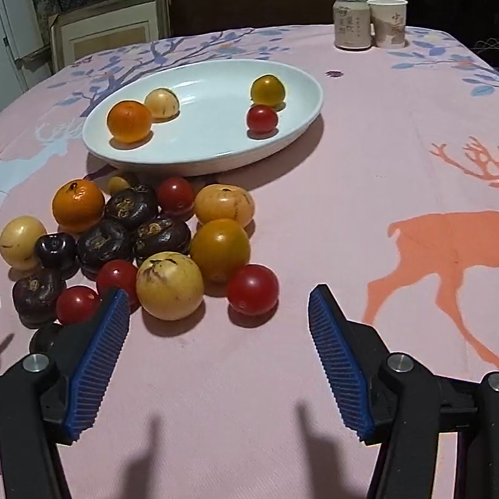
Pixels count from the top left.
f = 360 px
Input: When rendering a z-buffer whose values increase with distance from the camera, which has the smaller value, the paper cup or the red tomato located at x=252, y=286?
Output: the red tomato
Input: Suppose a toss meant for the red tomato located at x=252, y=286 hit the paper cup instead. Did it go wide to the right or left of the target, as seen by the camera?
Output: right
Input: Scanning the picture right to left like Arabic text, which would you reach first, the red tomato located at x=252, y=286 or the paper cup?
Output: the paper cup
Input: If a portrait-mode effect kept the foreground crisp and blurred the background, which of the red tomato located at x=252, y=286 or the paper cup would end up blurrier?
Output: the paper cup
